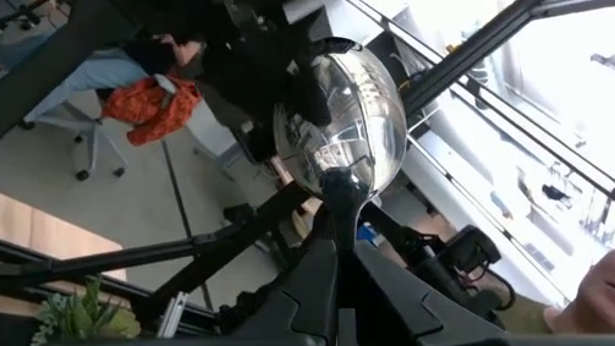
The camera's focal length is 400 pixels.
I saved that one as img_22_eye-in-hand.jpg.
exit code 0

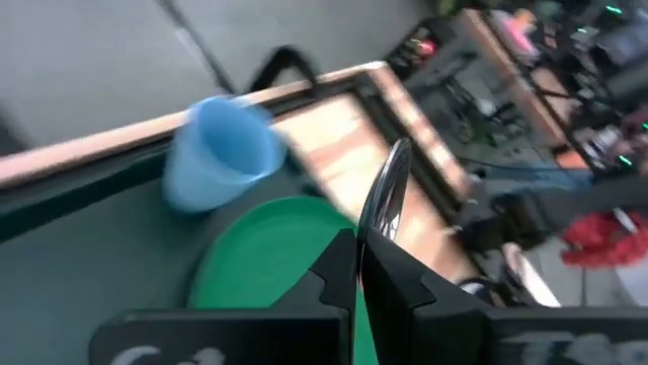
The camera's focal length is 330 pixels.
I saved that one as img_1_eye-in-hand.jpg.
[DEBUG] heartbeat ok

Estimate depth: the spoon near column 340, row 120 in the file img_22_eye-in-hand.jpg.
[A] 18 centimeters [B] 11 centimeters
B
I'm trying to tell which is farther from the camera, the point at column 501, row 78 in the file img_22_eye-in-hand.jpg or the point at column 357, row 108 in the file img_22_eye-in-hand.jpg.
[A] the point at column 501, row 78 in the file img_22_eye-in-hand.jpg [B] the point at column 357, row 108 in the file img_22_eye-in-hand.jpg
A
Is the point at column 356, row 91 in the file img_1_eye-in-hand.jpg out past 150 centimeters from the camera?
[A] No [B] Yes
A
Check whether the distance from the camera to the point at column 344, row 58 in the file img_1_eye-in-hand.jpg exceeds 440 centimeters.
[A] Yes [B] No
B
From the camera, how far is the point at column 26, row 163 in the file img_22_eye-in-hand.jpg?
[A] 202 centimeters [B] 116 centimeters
A
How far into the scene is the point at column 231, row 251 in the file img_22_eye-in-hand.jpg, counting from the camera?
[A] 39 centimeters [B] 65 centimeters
B
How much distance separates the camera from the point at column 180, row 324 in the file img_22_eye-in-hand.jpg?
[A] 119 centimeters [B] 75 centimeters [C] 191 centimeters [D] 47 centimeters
B
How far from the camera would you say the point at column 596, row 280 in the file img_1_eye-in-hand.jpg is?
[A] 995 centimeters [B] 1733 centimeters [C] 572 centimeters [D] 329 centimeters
D
